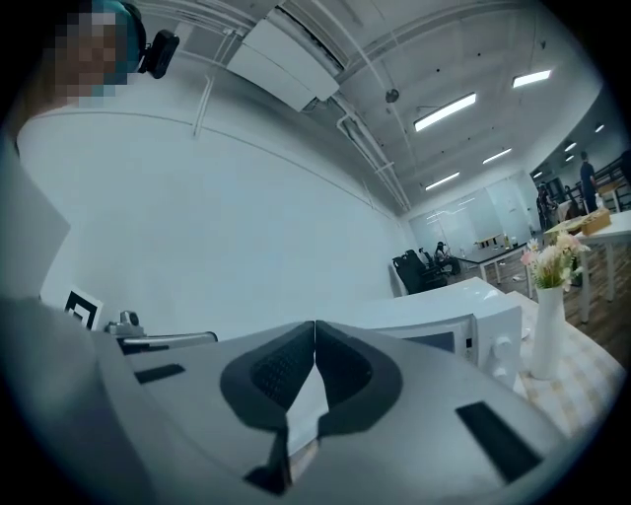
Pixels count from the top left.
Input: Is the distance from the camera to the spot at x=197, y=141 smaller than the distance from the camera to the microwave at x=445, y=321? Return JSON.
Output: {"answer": false}
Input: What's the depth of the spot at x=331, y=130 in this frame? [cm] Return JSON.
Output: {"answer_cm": 194}
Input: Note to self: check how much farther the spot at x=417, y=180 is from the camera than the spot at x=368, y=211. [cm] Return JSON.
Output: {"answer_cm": 160}
